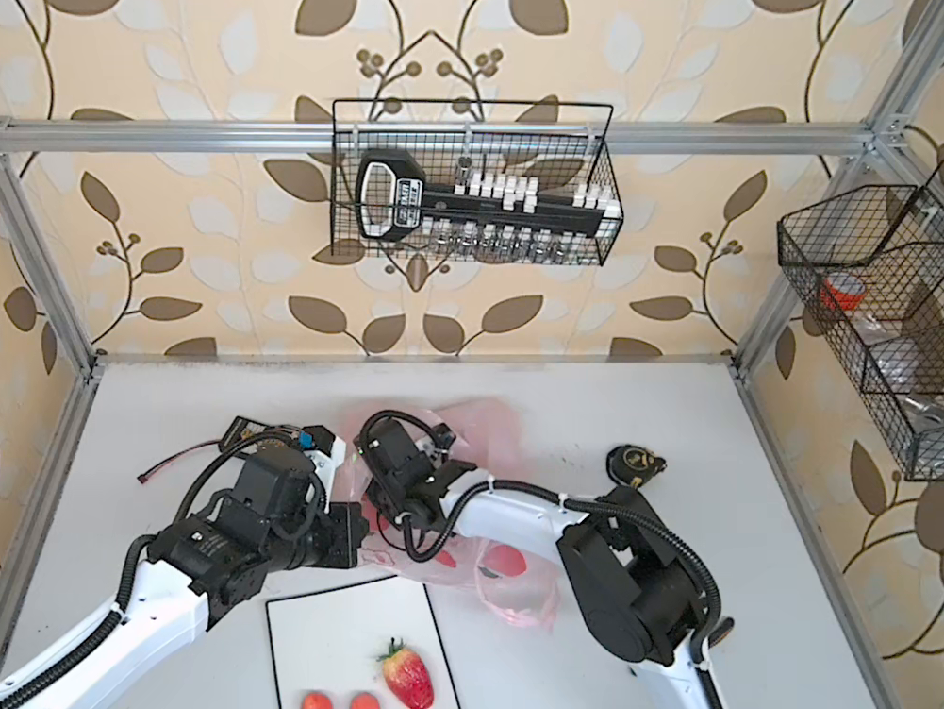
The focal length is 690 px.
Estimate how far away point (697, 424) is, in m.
1.14
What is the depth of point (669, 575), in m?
0.59
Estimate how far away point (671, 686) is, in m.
0.60
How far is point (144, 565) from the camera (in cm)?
54.6
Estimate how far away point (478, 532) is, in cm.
71.6
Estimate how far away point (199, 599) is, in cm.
53.3
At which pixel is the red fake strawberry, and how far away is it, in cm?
(409, 680), 82.8 cm
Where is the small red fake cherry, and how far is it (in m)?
(365, 708), 0.815 m
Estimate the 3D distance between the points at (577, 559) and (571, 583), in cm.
3.2
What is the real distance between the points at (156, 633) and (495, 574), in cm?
49.9
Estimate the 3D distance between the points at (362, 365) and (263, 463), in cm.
66.1
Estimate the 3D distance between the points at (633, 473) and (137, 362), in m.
0.85
